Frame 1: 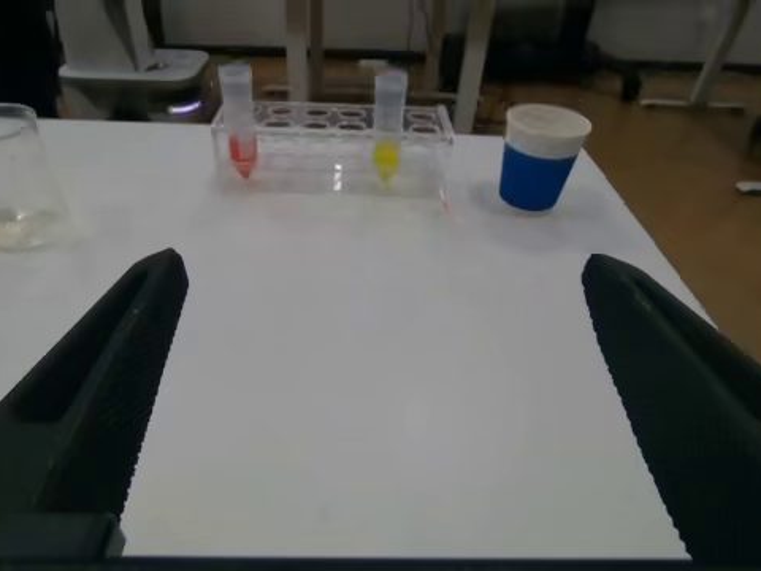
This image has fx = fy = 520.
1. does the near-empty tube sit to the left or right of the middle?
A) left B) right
A
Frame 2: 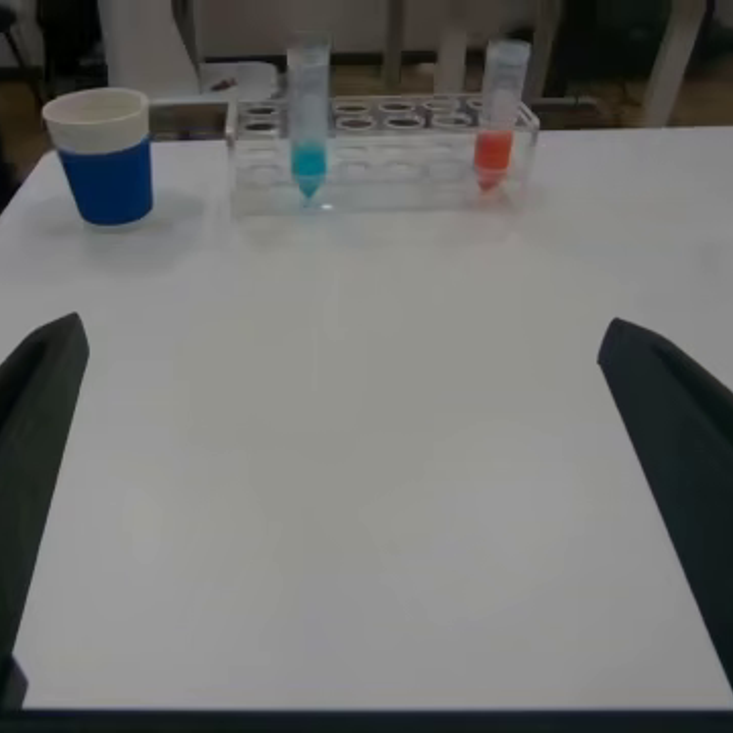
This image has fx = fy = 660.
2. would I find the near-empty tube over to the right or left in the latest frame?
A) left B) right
B
